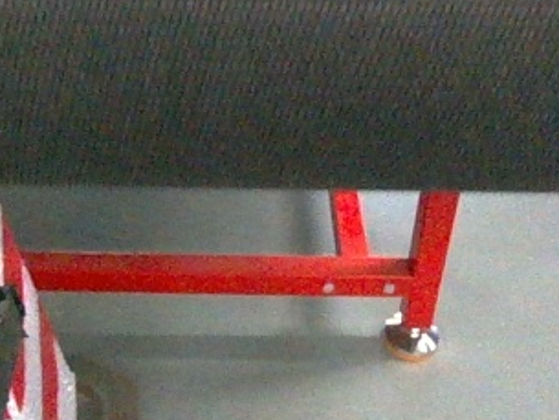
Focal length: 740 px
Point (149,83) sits 13.9cm from the camera.
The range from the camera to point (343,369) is 104.2cm.
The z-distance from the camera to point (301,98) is 14.2cm.
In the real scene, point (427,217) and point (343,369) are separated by 25.6cm, point to point.
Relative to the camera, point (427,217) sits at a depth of 93.1cm.
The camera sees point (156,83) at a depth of 13.9cm.
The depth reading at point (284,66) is 13.8cm.
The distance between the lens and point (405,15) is 13.7cm.
